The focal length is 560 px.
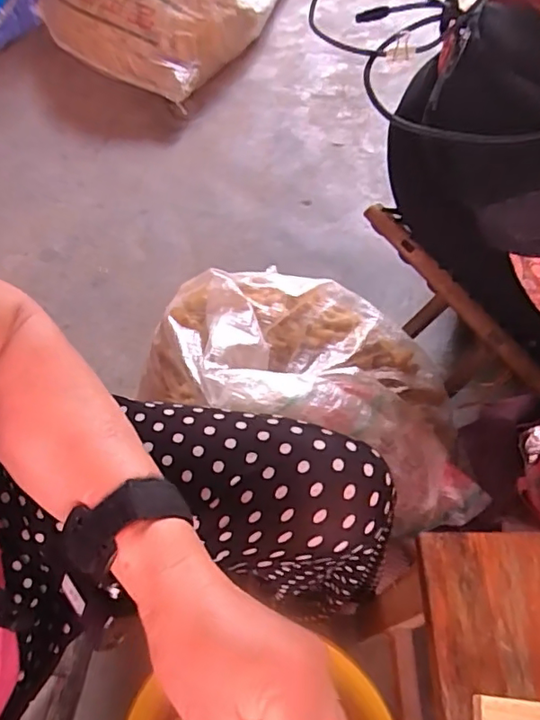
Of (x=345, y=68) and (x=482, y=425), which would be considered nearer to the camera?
(x=482, y=425)

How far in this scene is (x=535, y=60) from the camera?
484mm

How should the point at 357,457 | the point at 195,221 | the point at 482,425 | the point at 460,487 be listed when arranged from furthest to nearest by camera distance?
the point at 195,221 → the point at 482,425 → the point at 460,487 → the point at 357,457

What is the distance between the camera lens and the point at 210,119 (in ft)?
4.12

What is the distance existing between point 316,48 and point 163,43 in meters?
0.35

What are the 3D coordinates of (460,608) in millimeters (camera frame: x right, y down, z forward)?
(123, 163, 362)

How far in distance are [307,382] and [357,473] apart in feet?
0.88

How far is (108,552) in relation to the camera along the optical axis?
0.894 ft

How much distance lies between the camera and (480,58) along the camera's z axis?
51.3cm

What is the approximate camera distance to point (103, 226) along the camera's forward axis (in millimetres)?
1102

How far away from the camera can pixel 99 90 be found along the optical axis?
4.206 feet

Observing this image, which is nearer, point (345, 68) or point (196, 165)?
point (196, 165)

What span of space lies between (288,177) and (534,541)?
940mm

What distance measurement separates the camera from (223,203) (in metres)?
1.14

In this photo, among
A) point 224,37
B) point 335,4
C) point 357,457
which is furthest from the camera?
point 335,4

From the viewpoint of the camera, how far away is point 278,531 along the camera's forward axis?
355mm

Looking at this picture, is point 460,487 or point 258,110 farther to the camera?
point 258,110

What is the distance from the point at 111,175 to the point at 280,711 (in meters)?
1.12

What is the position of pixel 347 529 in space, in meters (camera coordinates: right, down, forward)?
(0.049, 0.112, 0.359)

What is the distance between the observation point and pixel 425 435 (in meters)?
0.65

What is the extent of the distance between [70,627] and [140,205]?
35.67 inches

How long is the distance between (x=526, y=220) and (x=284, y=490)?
32.5cm

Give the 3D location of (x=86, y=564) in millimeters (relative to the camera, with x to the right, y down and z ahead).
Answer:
(-97, 107, 276)
